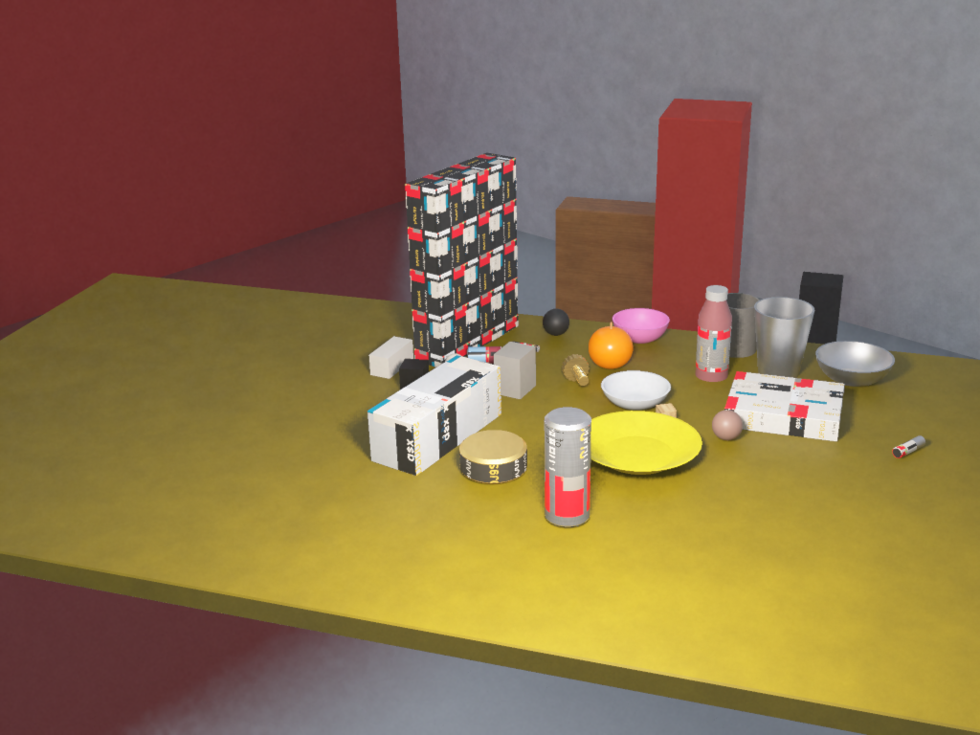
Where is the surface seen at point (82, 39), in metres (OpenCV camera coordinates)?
(-1.472, -1.185, 4.269)

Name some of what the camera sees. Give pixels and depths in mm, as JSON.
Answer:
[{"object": "bowl", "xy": [635, 389], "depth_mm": 1674}, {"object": "bolt", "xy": [576, 368], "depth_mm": 1695}]

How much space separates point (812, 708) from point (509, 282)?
0.918 metres

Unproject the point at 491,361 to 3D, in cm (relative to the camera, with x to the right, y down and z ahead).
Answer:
(0.2, -0.9, 176.5)

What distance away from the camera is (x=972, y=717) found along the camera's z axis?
3.516 feet

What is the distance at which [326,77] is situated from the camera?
5115mm

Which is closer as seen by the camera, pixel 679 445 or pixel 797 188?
pixel 679 445

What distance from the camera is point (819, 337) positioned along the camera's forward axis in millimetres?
3777

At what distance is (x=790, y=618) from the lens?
1.207 meters

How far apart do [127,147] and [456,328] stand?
3.161 metres

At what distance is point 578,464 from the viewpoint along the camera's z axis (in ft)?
4.365

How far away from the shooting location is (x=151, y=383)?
1.744 metres

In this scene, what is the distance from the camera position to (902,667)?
1.135m

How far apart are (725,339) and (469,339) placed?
38.6 centimetres

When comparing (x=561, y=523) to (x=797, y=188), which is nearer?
(x=561, y=523)

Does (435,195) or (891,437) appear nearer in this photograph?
(891,437)

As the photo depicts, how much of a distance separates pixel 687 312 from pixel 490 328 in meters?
1.843

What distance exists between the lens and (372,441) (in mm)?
1503
